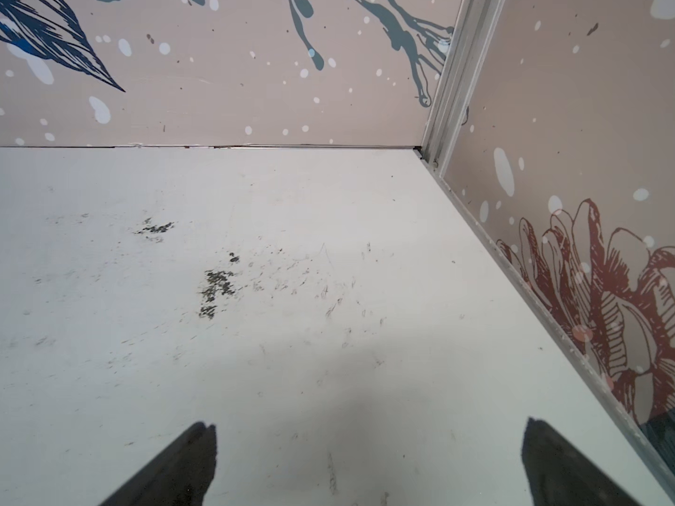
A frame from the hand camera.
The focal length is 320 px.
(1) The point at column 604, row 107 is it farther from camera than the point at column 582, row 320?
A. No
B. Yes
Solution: A
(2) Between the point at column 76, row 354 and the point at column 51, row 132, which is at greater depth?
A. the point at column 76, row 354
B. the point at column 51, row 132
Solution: B
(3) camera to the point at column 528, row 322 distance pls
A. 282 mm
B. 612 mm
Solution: A
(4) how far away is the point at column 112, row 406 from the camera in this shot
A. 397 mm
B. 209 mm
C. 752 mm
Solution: B
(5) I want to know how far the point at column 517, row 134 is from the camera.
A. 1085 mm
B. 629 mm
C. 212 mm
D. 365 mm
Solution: D
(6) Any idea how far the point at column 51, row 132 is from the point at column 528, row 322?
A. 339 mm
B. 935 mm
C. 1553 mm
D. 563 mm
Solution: D
